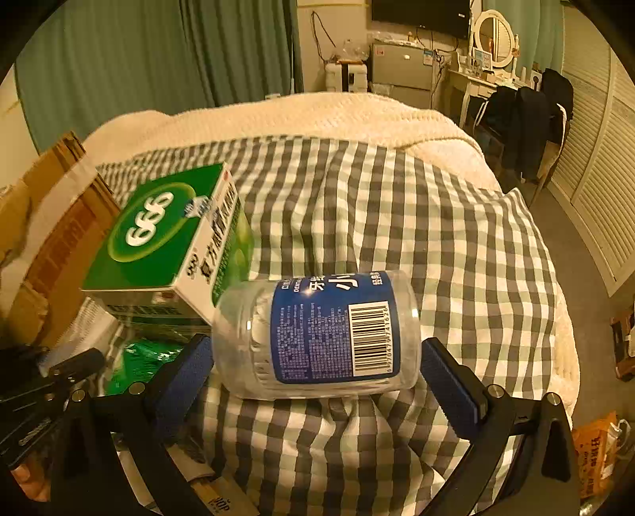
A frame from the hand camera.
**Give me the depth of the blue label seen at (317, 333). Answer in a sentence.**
The camera sees the blue label seen at (317, 333) at a depth of 8.3 cm.

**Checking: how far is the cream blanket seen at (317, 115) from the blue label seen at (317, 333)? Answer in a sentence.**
The Euclidean distance from the cream blanket seen at (317, 115) to the blue label seen at (317, 333) measures 35.0 cm.

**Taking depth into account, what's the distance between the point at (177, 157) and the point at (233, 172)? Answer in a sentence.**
The estimated distance from the point at (233, 172) to the point at (177, 157) is 14.4 cm.

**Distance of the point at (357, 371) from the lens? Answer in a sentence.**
The estimated depth of the point at (357, 371) from the camera is 8.1 cm.

